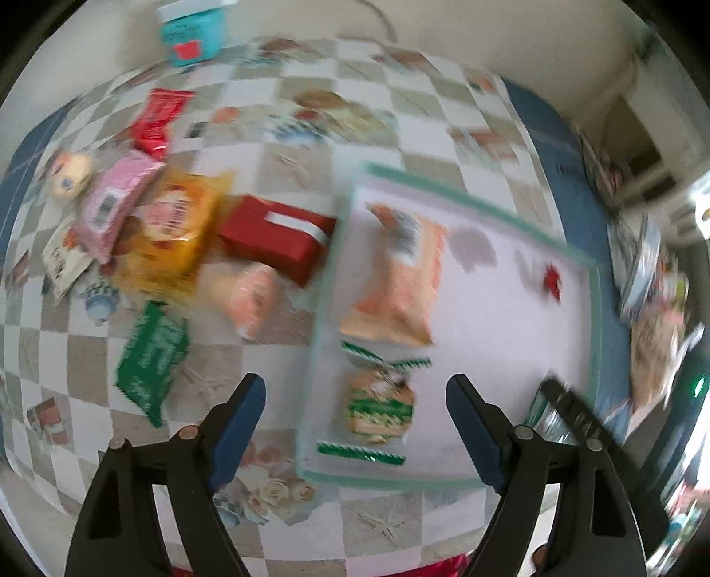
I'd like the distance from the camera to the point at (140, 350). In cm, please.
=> It's about 14.8 cm away.
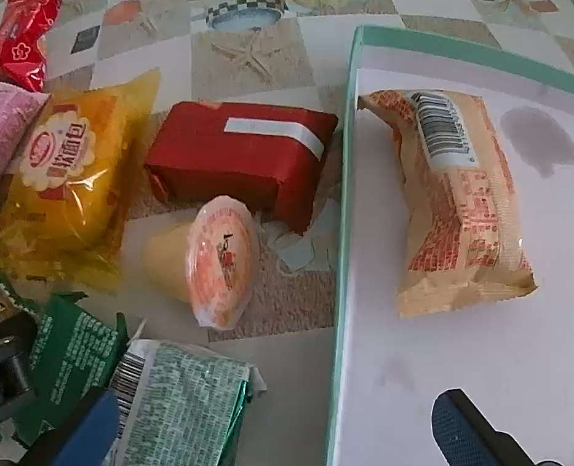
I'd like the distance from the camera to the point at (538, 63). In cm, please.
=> It's about 16.0 cm away.
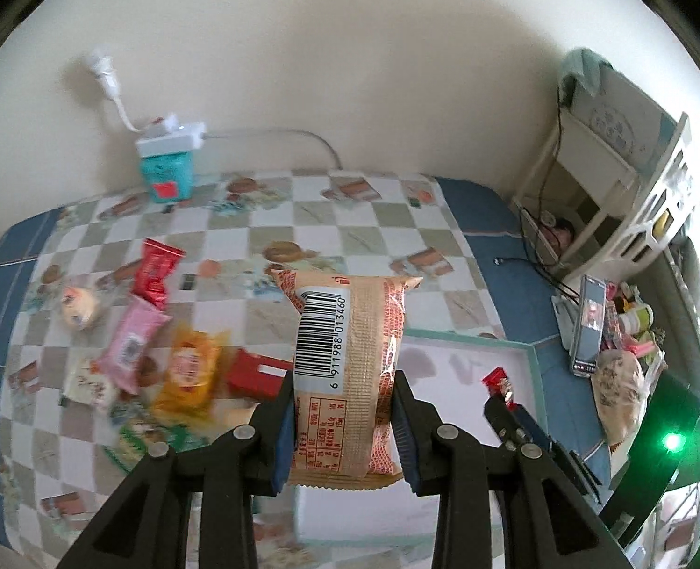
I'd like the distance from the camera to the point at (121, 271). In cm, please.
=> It's about 31.9 cm away.
